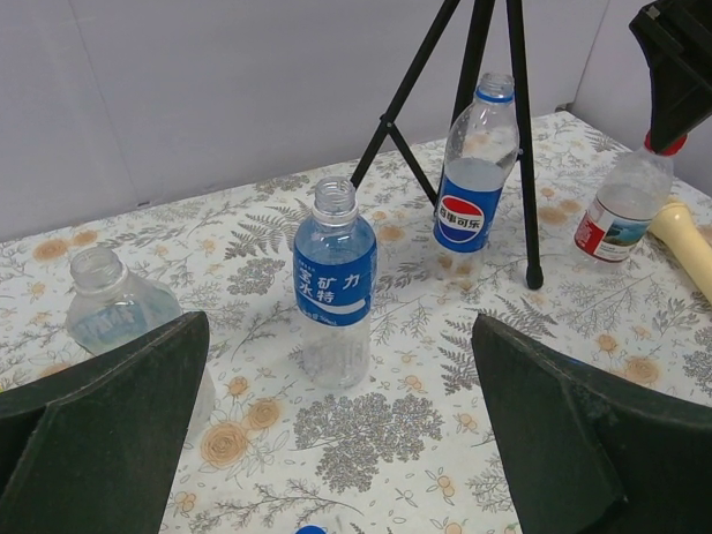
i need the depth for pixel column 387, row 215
About 61.2 centimeters.
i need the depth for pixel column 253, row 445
About 38.4 centimeters.
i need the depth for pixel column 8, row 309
About 48.1 centimeters.
